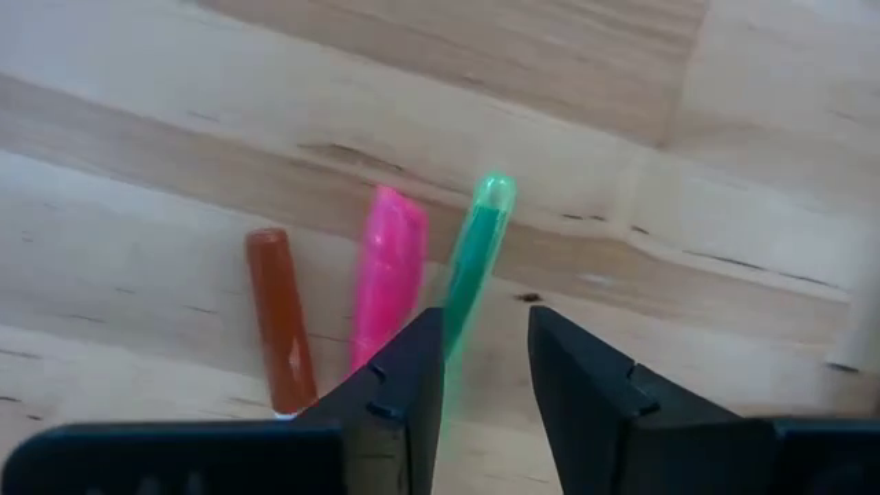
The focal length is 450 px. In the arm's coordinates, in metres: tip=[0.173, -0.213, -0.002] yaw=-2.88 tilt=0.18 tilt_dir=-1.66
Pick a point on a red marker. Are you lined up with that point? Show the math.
Red marker: at (281, 323)
Spot straight below the gripper: (486, 307)
Gap right in the image: about -0.053 m
Gap up in the image: about -0.001 m
Image right, in the arm's axes = (cos(yaw), sin(yaw)) = (cos(-2.88), sin(-2.88)) = (-0.966, -0.259)
Image up, in the arm's axes = (-sin(yaw), cos(yaw)) = (0.259, -0.966)
Move = gap right * image right + gap up * image up = -0.053 * (-0.966, -0.259) + (-0.001) * (0.259, -0.966) = (0.051, 0.015) m
New position = tip + move = (0.173, -0.213) + (0.051, 0.015) = (0.224, -0.198) m
Distance to move = sqrt(0.051^2 + 0.015^2) = 0.053 m
Lined up (within 0.02 m)? 0.053 >= 0.02, so no
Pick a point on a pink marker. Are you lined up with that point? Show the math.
Pink marker: at (385, 275)
Spot straight below the gripper: (486, 307)
Gap right in the image: about -0.026 m
Gap up in the image: about 0.011 m
Image right, in the arm's axes = (cos(yaw), sin(yaw)) = (cos(-2.88), sin(-2.88)) = (-0.966, -0.259)
Image up, in the arm's axes = (-sin(yaw), cos(yaw)) = (0.259, -0.966)
Move = gap right * image right + gap up * image up = -0.026 * (-0.966, -0.259) + 0.011 * (0.259, -0.966) = (0.028, -0.004) m
New position = tip + move = (0.173, -0.213) + (0.028, -0.004) = (0.201, -0.217) m
Distance to move = sqrt(0.028^2 + (-0.004)^2) = 0.028 m
Lined up (within 0.02 m)? 0.028 >= 0.02, so no
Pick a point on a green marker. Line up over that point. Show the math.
Green marker: at (472, 270)
Spot straight below the gripper: (486, 307)
Gap right in the image: about -0.004 m
Gap up in the image: about 0.011 m
Image right, in the arm's axes = (cos(yaw), sin(yaw)) = (cos(-2.88), sin(-2.88)) = (-0.966, -0.259)
Image up, in the arm's axes = (-sin(yaw), cos(yaw)) = (0.259, -0.966)
Move = gap right * image right + gap up * image up = -0.004 * (-0.966, -0.259) + 0.011 * (0.259, -0.966) = (0.007, -0.010) m
New position = tip + move = (0.173, -0.213) + (0.007, -0.010) = (0.180, -0.223) m
Distance to move = sqrt(0.007^2 + (-0.010)^2) = 0.012 m
Already lined up (within 0.02 m)? 0.012 < 0.02, so yes
